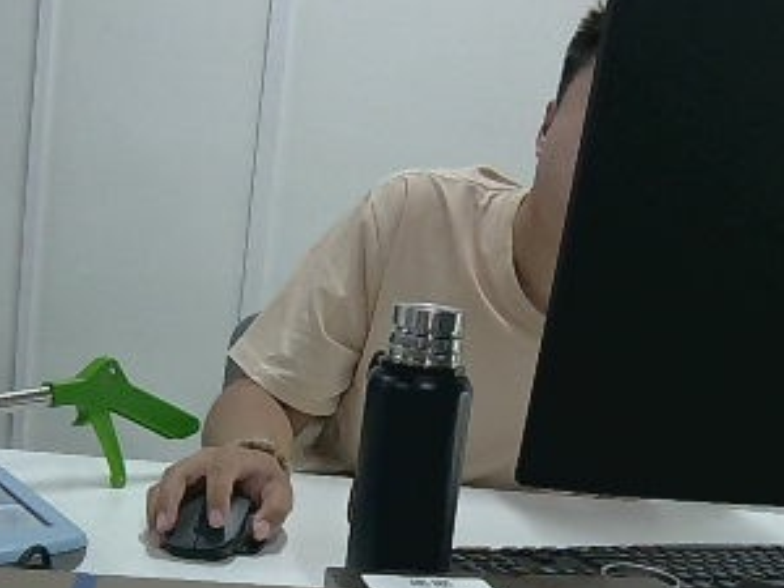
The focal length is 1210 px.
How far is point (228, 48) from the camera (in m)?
2.21
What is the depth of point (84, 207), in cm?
222.2
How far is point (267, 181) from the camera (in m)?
2.27
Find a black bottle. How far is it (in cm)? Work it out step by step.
Pixel: (406, 492)
Endpoints: (362, 432), (463, 446)
Span in pixels = sqrt((463 - 362)**2 + (446 - 432)**2) = 102 px
Actual span ~ 6.5 cm
Distance from the camera = focal length * actual span / span in pixels = 1210 * 6.5 / 102 = 77.1 cm
